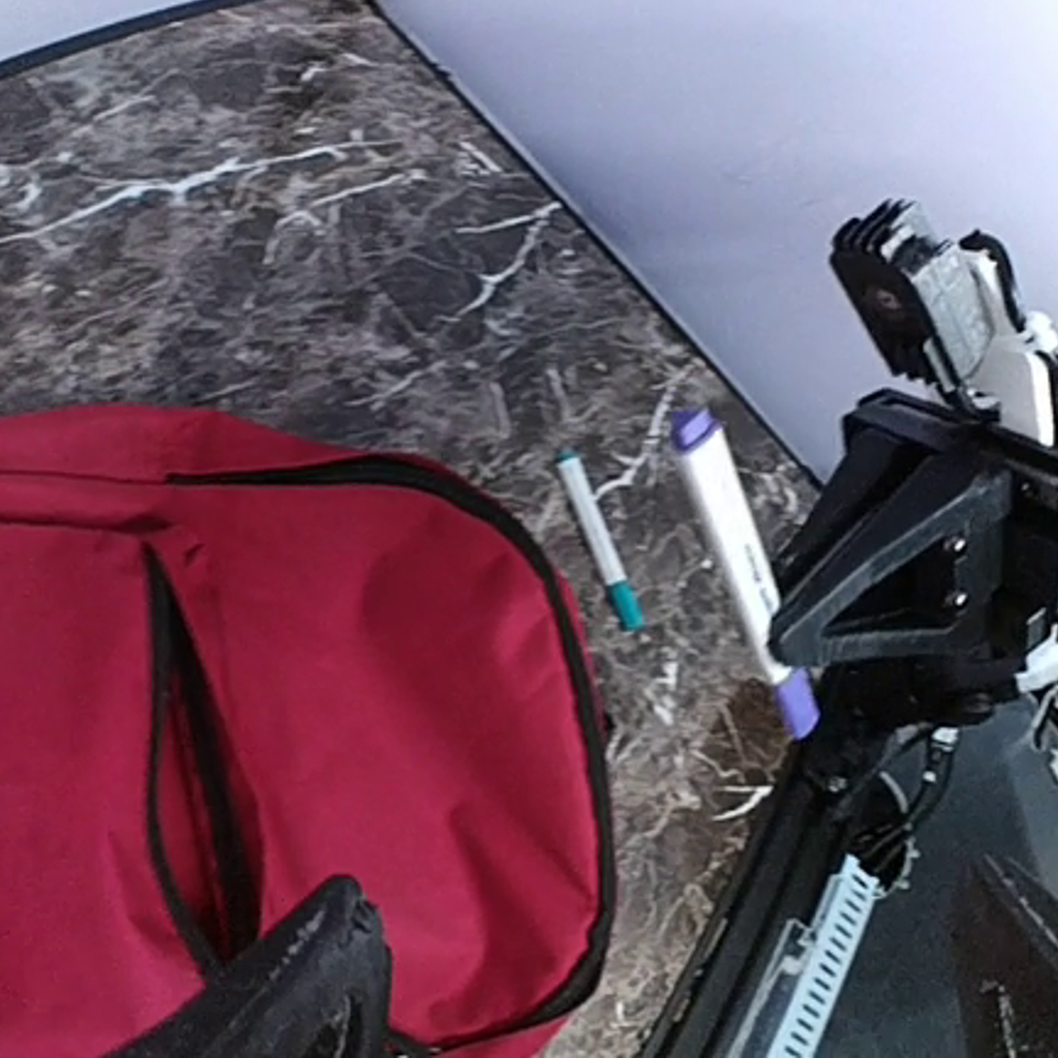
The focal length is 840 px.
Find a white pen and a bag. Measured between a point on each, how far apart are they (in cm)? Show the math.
White pen: pixel (569, 464), depth ≈ 55.3 cm
Bag: pixel (221, 664), depth ≈ 33.5 cm
Difference in the image plane ≈ 16.5 cm
Depth difference = 55.3 − 33.5 = 21.8 cm
Total distance = √(difference in the image plane² + depth difference²) = √(16.5² + 21.8²) = 27.3 cm
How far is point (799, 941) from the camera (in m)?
0.497
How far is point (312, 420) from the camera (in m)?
0.452
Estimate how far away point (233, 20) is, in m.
0.530
